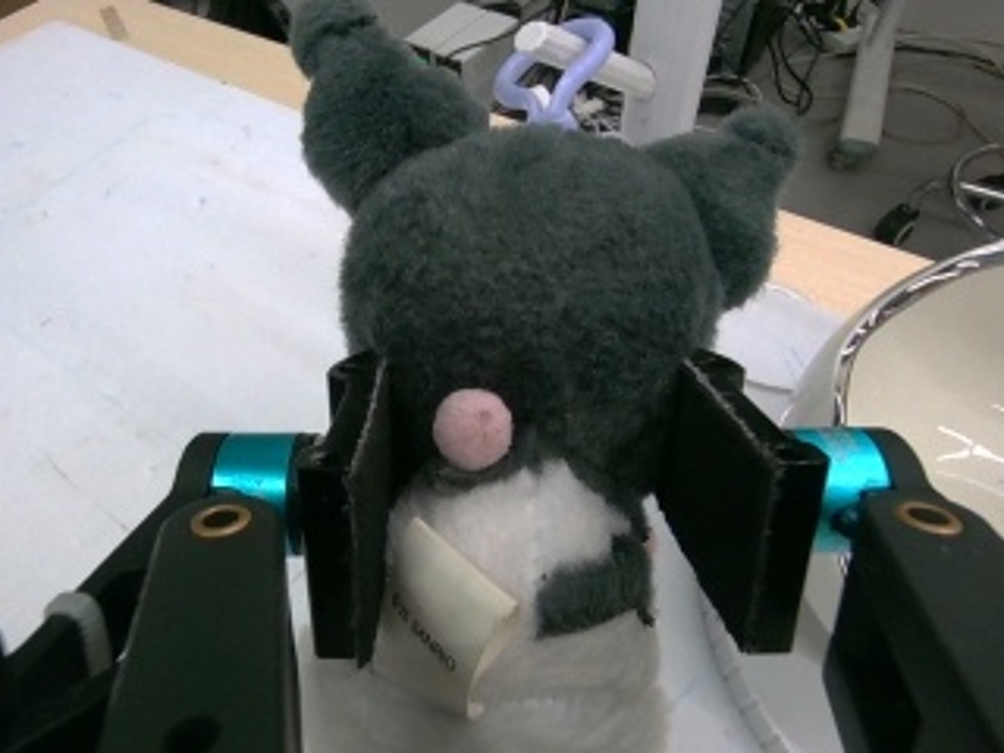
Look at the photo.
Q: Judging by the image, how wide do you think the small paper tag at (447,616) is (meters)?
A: 0.016 meters.
